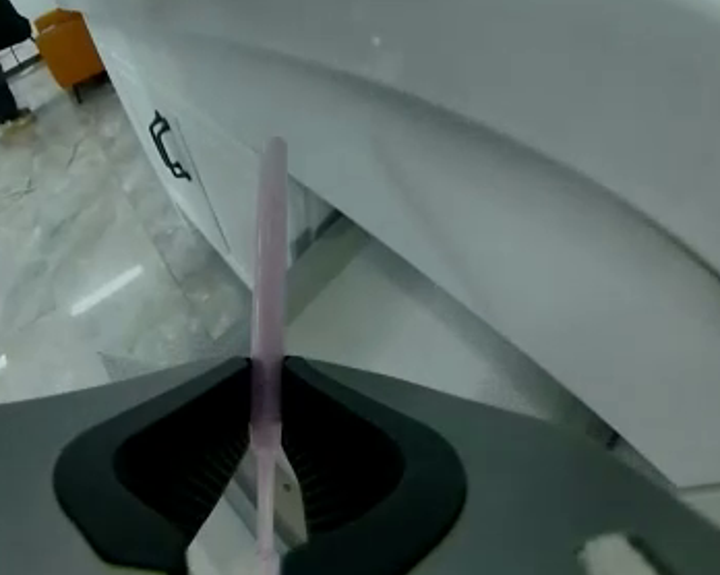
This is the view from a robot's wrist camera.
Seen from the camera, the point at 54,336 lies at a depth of 663 mm.
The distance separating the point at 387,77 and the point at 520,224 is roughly 68 mm.
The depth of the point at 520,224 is 109 mm.
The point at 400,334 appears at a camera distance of 291 mm.
